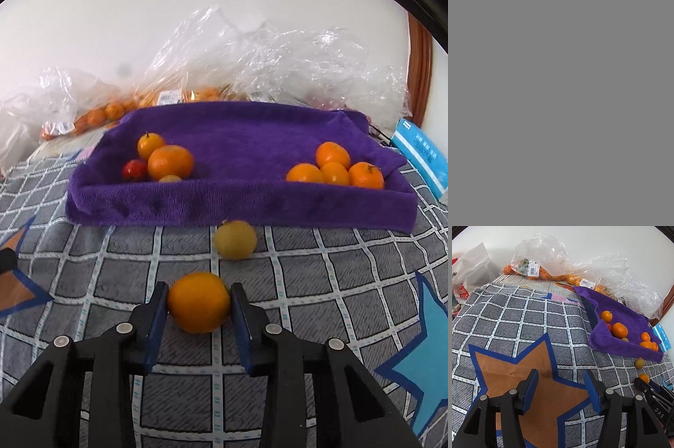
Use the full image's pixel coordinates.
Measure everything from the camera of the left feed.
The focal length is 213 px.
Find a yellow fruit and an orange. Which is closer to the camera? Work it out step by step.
Yellow fruit: at (235, 239), depth ≈ 13.2 cm
Orange: at (198, 301), depth ≈ 10.0 cm
Depths: 10.0 < 13.2
Closer to the camera: orange
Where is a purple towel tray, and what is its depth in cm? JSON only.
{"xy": [240, 207], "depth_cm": 14.7}
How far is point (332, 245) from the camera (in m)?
0.145
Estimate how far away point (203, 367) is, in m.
0.097
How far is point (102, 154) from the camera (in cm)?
18.5
